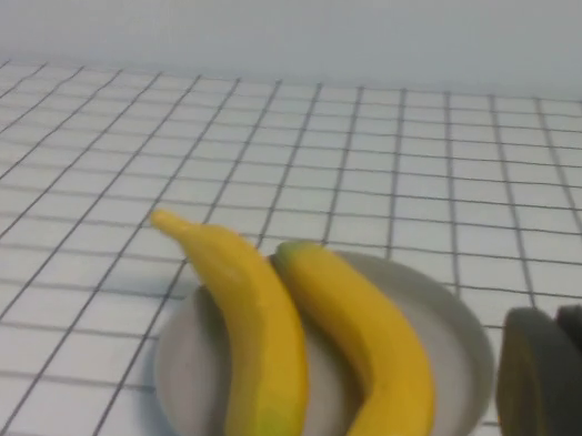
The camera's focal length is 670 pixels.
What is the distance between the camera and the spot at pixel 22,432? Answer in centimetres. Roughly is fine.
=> 35 centimetres, roughly.
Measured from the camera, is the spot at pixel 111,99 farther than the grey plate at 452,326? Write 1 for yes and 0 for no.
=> 1
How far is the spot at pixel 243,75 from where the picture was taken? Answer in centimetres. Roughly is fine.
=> Approximately 80 centimetres.
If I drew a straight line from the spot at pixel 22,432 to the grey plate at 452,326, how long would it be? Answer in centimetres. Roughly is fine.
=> Close to 24 centimetres.
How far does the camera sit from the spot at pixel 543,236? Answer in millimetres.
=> 511 millimetres or so.
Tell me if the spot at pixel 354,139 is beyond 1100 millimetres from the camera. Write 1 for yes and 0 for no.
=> 0
